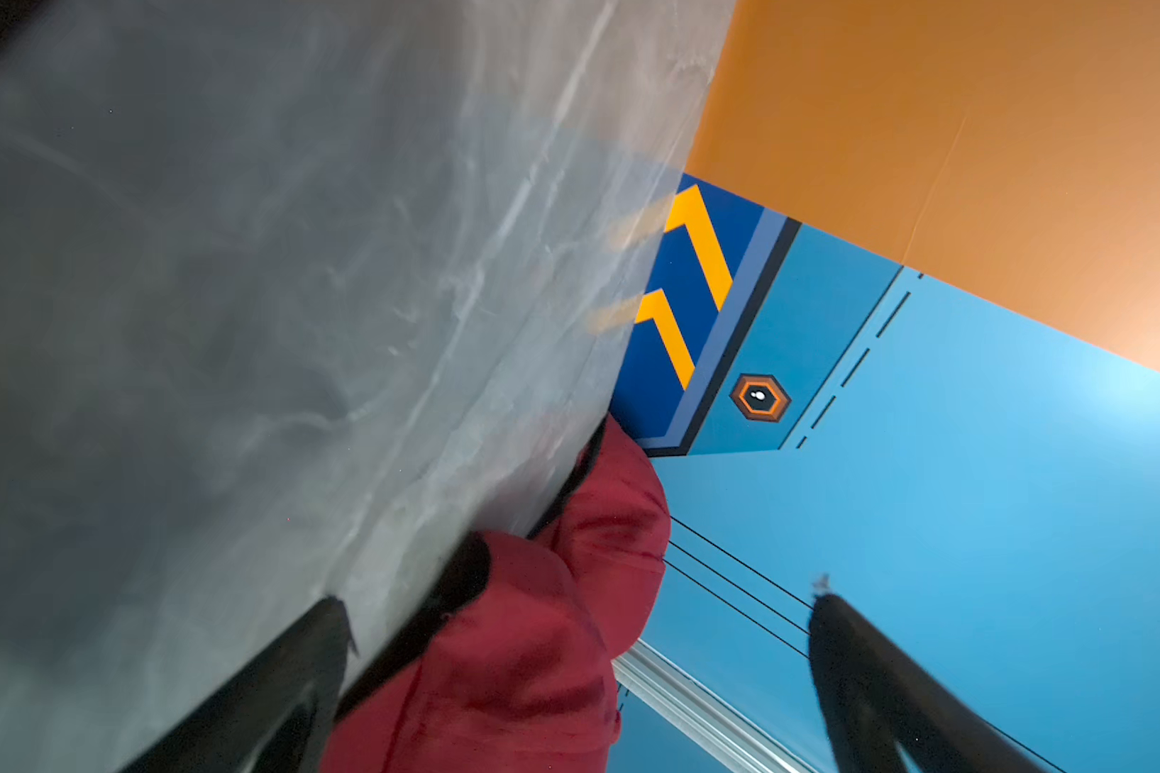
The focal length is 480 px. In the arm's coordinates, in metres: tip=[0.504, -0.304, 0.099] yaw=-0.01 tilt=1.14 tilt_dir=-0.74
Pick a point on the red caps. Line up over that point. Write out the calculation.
Red caps: pixel (529, 642)
Spot straight below the gripper: (308, 419)
Error right in the image ≈ -0.024 m, after correcting for the viewing angle (in raw pixels, the point is right of the landing spot)
Error up in the image ≈ -0.146 m
Image right, in the arm's axes = (cos(yaw), sin(yaw)) = (cos(-0.01), sin(-0.01)) = (1.000, -0.010)
Image up, in the arm's axes = (-sin(yaw), cos(yaw)) = (0.010, 1.000)
Move = error right * image right + error up * image up = -0.024 * (1.000, -0.010) + (-0.146) * (0.010, 1.000) = (-0.025, -0.146) m
New position = tip + move = (0.504, -0.304) + (-0.025, -0.146) = (0.479, -0.450) m
Distance to move = sqrt((-0.025)^2 + (-0.146)^2) = 0.148 m
Lined up before the move (within 0.02 m)? 0.148 >= 0.02, so no
